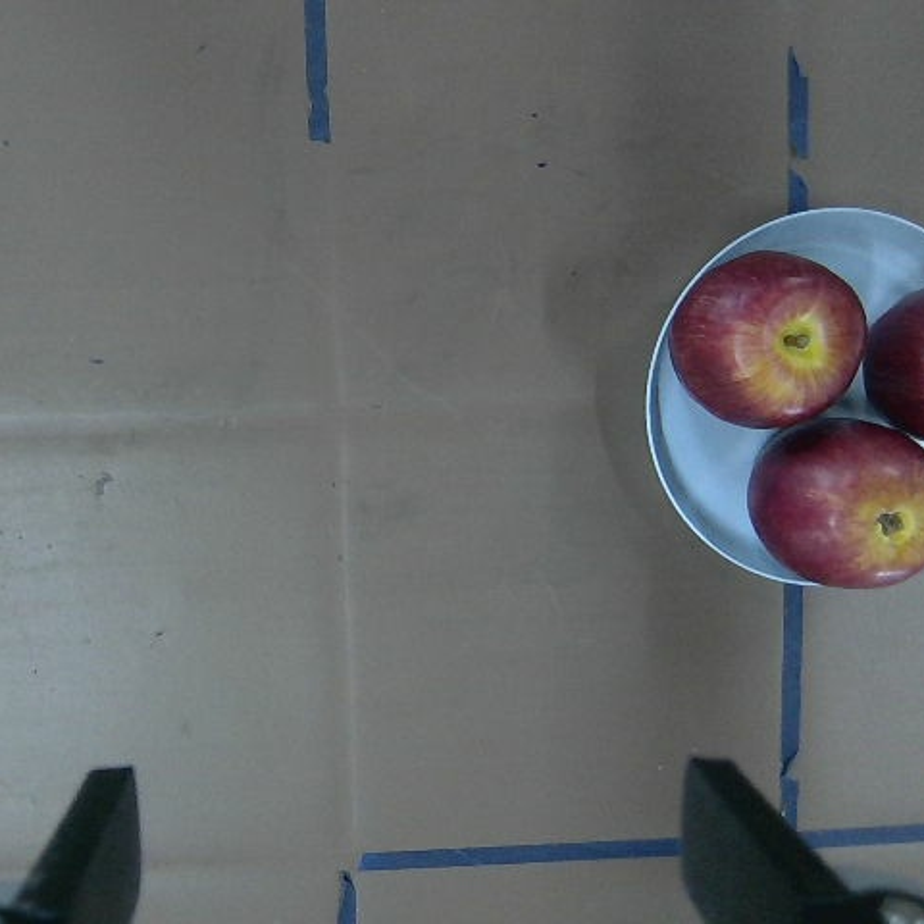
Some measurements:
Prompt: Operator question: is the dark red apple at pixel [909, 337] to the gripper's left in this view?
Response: No

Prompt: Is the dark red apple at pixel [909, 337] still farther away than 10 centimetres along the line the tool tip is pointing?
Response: Yes

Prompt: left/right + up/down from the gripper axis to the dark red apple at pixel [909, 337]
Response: Right 24.2 centimetres and up 9.2 centimetres

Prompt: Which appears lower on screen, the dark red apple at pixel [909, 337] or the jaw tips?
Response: The jaw tips

